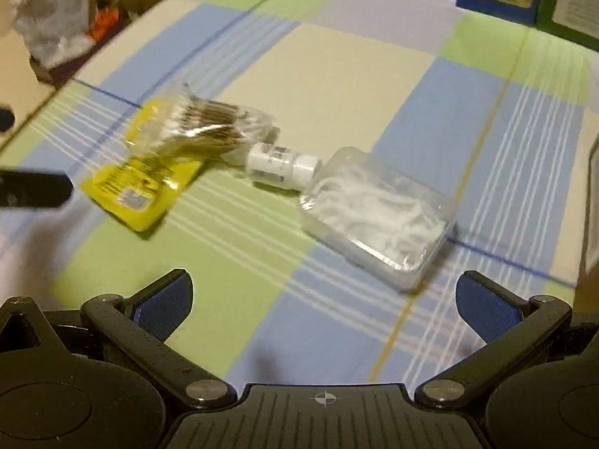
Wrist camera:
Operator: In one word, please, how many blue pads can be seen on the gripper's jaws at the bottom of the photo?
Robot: Two
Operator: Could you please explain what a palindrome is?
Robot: A palindrome is a word or phrase that reads the same forwards and backwards, such as "level".
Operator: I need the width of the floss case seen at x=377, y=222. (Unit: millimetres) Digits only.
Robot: 60
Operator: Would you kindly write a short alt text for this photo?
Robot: Small personal care items lie on a colourful checked cloth in front of a robot gripper.
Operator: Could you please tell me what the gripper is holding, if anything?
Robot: Nothing at all
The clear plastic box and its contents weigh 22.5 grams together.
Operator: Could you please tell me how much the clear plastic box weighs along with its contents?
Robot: The clear plastic box and its contents weigh 22.5 grams.
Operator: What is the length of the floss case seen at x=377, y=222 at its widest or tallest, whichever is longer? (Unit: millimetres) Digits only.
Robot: 86
